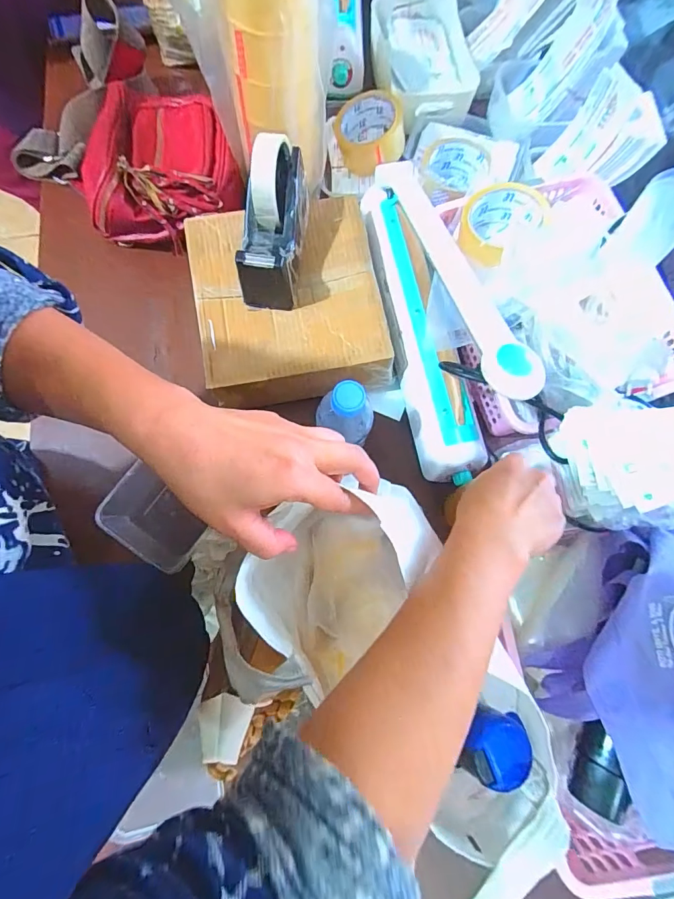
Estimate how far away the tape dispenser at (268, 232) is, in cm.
44.9
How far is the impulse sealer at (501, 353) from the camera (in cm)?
46.7
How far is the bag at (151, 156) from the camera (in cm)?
55.0
